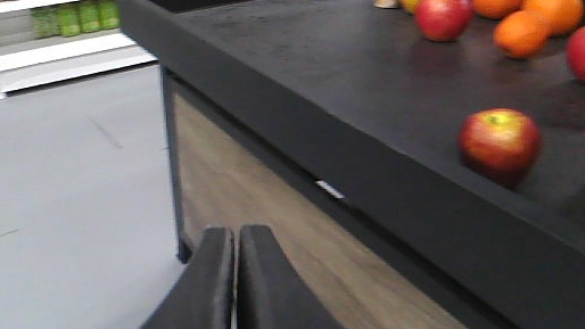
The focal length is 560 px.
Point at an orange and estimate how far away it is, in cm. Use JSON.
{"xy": [521, 33], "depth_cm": 90.3}
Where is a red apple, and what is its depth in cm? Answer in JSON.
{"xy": [499, 138], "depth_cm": 55.9}
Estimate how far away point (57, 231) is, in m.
1.74
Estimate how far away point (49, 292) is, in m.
1.50
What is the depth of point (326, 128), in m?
0.65
